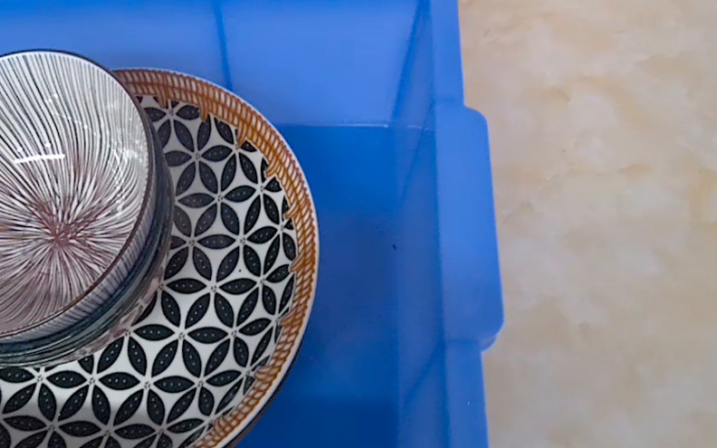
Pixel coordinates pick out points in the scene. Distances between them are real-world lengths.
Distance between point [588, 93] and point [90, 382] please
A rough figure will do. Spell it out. Thirty-one centimetres.
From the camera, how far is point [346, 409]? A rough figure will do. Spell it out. Twenty-nine centimetres.
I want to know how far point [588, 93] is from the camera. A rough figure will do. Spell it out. Thirty-nine centimetres.
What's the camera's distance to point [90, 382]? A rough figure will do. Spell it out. Twenty-six centimetres.
